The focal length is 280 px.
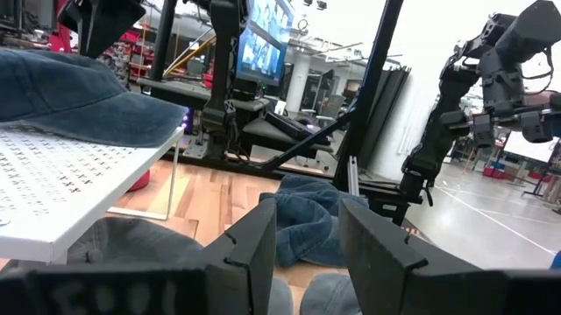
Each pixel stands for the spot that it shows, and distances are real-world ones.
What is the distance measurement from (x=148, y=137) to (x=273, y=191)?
431 millimetres

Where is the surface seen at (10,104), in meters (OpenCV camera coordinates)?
(-0.216, -0.044, 0.222)

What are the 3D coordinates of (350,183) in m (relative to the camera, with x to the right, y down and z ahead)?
(0.175, 0.062, 0.744)

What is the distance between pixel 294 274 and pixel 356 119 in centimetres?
47.9

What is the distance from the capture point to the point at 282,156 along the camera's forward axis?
757mm

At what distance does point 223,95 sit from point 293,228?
37.8 centimetres

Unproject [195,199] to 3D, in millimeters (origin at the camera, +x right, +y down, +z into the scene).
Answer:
(-163, 74, 523)

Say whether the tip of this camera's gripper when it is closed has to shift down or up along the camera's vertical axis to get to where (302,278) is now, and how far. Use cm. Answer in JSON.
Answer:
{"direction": "down", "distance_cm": 14.2}

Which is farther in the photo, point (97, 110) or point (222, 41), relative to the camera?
point (222, 41)

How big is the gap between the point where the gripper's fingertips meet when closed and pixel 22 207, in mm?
144

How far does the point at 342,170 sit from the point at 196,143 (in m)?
0.406

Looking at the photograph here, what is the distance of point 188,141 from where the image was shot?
30.80 inches

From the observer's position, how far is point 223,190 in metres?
0.593

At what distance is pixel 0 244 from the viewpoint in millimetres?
122

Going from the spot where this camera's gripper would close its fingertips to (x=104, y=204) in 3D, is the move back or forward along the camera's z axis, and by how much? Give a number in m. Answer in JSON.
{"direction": "forward", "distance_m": 0.057}

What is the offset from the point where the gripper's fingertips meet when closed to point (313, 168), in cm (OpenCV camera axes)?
(8.3, 0.8, 77.0)

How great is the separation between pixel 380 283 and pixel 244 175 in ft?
2.117

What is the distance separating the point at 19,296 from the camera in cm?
3.6

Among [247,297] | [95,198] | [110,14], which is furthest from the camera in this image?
[110,14]

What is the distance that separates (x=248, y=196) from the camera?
0.596 metres

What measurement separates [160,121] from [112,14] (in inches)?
6.81

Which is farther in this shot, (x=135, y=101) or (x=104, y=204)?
(x=135, y=101)

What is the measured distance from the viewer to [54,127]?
23.0 centimetres

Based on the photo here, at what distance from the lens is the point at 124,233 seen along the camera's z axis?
27.7 cm

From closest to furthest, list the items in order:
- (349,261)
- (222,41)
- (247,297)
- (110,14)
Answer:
(247,297), (349,261), (110,14), (222,41)

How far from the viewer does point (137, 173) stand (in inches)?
8.28

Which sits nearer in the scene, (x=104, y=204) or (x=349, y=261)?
(x=349, y=261)
